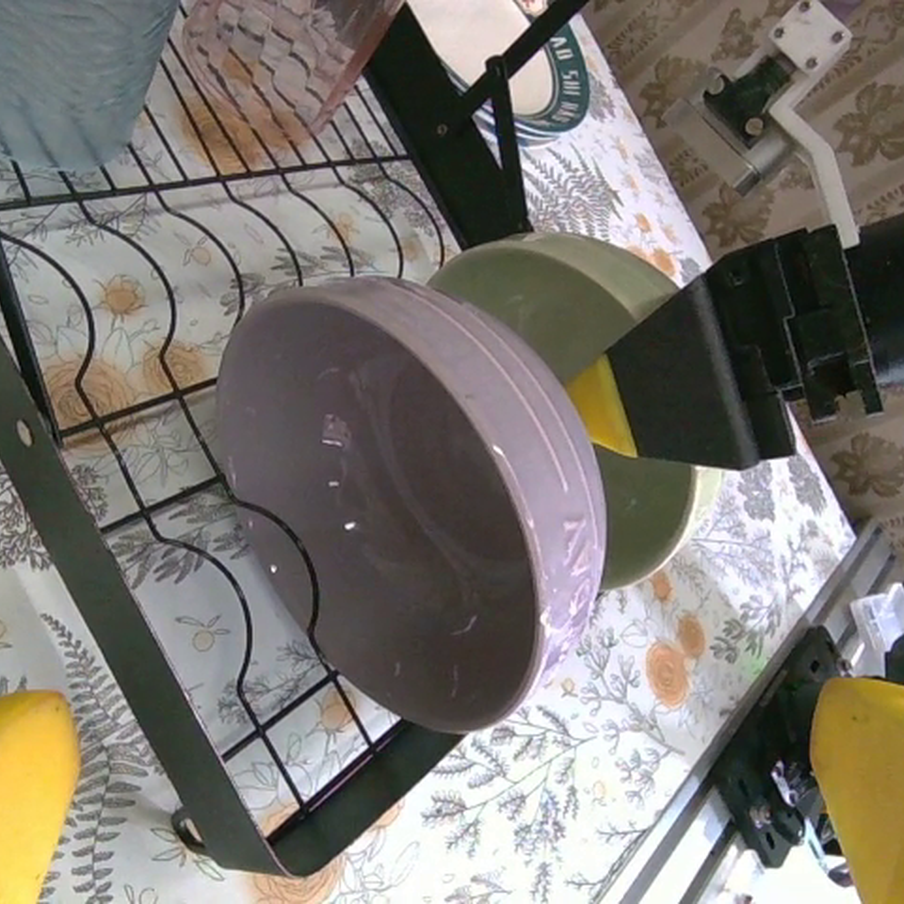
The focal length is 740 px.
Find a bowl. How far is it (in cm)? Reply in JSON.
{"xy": [392, 422], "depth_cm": 27.5}
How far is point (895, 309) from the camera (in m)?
0.23
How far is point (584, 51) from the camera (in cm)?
68.7
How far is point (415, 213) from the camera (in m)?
0.45
